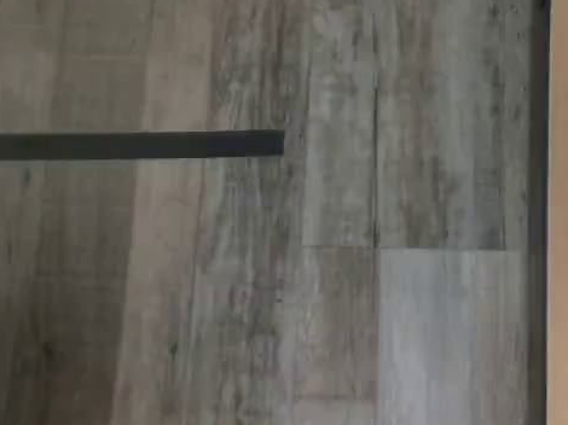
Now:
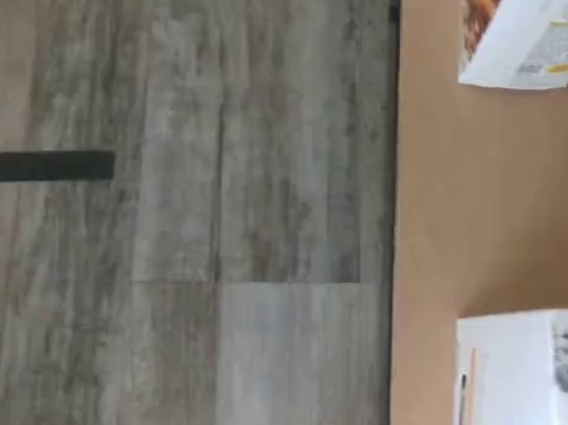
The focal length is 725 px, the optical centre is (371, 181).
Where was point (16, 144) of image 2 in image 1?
[199, 125]
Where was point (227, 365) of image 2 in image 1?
[387, 322]
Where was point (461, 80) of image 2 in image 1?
out of view
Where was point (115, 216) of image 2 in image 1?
[285, 189]
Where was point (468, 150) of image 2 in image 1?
out of view
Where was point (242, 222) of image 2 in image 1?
[396, 195]
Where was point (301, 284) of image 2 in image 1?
[451, 251]
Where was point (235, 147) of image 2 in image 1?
[388, 127]
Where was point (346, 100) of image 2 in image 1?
[490, 81]
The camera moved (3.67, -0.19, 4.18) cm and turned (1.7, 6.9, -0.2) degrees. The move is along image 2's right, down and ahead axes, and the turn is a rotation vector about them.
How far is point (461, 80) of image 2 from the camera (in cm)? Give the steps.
Match in image 1: out of view, so can't triangulate
Estimated depth ≈ 38.5 cm
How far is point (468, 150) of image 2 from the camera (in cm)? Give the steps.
Match in image 1: out of view, so can't triangulate
Estimated depth ≈ 38.2 cm
